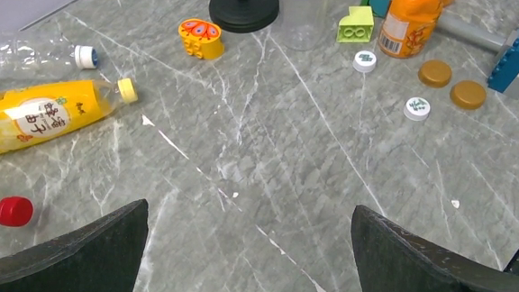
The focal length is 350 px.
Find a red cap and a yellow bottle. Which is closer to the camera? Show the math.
Red cap: at (13, 212), depth ≈ 36.1 cm
Yellow bottle: at (15, 119), depth ≈ 40.2 cm
Compare the depths: 36.1 < 40.2
Answer: red cap
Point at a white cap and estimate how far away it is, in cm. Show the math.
Position in the image: (86, 54)
Opposite edges: (86, 46), (86, 68)
Span in the image = 68 − 46 = 22 px
Real span ≈ 3.0 cm
Distance = focal length × real span ÷ span in the image = 350 × 3.0 ÷ 22 = 47.7 cm
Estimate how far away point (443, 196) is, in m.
0.39
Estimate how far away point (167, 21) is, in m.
0.55
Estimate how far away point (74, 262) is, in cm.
9.0
